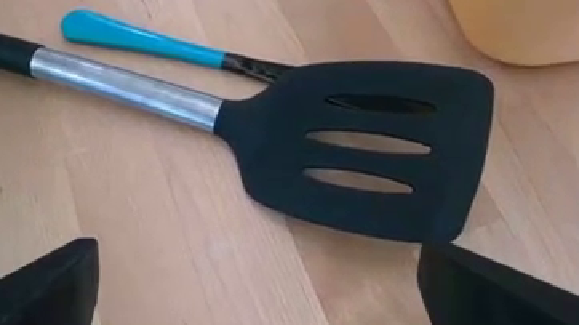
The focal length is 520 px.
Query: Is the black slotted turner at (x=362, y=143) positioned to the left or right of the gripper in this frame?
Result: Right.
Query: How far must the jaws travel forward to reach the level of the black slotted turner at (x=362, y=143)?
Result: 5.5 inches.
